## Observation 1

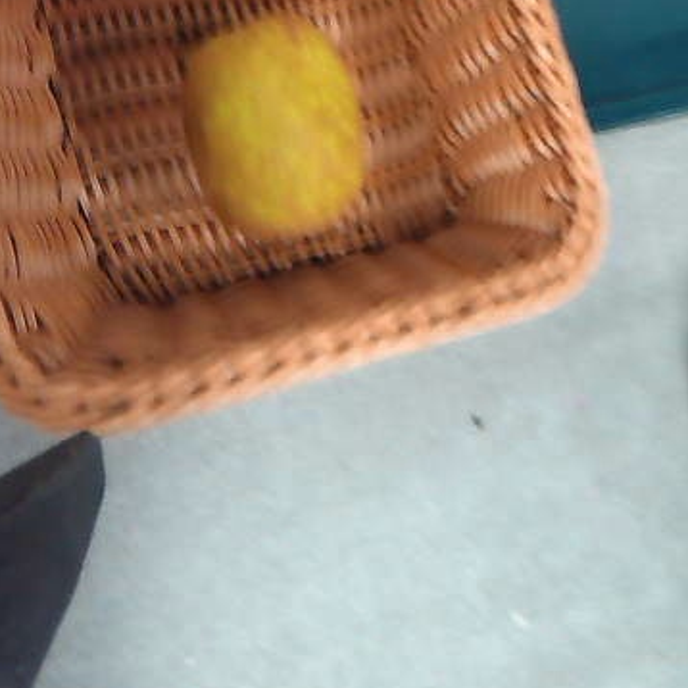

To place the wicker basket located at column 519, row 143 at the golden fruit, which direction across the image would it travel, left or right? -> left
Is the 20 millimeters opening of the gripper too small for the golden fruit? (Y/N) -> Y
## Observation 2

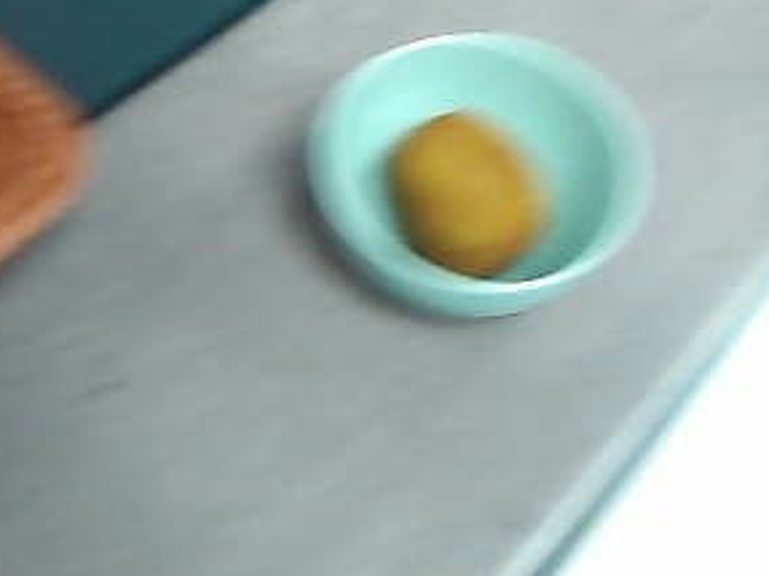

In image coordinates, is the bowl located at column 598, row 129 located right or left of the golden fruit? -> right
